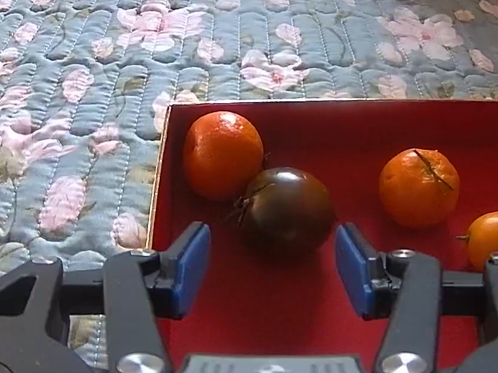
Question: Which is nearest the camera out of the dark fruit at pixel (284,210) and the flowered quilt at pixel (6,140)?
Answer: The dark fruit

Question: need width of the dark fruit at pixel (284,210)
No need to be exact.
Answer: Around 41 mm

